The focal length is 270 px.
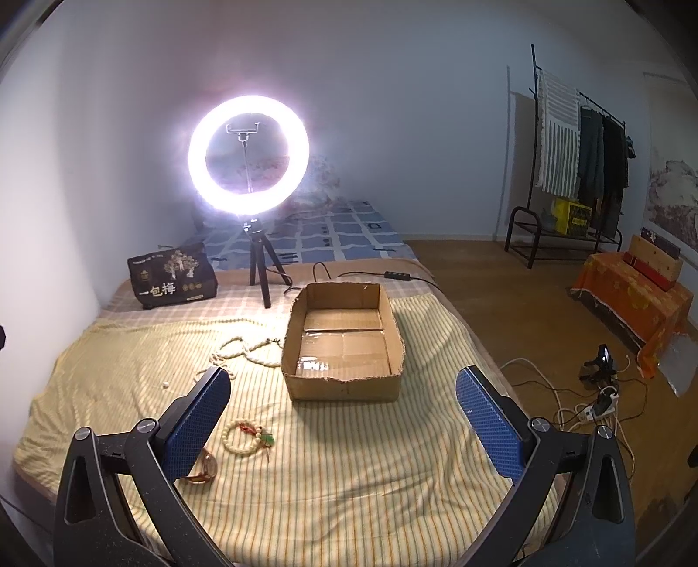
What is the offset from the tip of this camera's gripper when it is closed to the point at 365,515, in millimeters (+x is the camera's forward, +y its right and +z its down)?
(95, 24, 218)

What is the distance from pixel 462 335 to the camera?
0.49m

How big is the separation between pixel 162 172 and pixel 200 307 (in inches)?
30.15

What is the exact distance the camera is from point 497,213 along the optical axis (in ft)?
6.24

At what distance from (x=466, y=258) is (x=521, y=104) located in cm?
145.8

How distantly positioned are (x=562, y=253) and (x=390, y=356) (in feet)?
7.66

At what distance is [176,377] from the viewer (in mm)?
400

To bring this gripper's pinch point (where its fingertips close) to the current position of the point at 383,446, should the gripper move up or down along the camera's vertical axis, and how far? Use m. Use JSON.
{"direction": "down", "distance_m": 0.168}

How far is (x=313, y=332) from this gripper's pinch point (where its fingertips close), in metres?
0.39

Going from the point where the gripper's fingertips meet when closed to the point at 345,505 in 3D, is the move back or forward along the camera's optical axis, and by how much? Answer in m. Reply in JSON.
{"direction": "forward", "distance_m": 0.108}

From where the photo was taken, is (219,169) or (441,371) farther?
(219,169)

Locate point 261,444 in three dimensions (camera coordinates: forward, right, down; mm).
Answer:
(309, -110, 209)

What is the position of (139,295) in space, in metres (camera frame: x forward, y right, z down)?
(0.563, -0.540, 0.014)

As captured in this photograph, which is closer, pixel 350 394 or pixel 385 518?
pixel 385 518

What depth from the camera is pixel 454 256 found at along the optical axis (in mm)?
1704

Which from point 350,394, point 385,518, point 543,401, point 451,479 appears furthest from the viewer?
point 543,401

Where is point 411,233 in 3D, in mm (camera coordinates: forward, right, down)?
(1946, 512, -426)

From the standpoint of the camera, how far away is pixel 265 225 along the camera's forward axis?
4.095 ft

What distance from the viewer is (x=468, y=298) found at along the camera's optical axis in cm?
123.5

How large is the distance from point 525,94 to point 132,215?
8.863 ft

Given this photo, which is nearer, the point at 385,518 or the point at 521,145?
the point at 385,518

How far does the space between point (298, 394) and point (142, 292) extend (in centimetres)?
52.9

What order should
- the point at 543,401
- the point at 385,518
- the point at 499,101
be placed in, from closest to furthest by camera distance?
the point at 385,518, the point at 543,401, the point at 499,101

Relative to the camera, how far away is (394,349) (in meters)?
0.43

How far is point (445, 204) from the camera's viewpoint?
1849 mm

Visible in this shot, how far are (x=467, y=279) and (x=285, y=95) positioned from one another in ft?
5.25

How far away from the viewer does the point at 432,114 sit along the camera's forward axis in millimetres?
1501
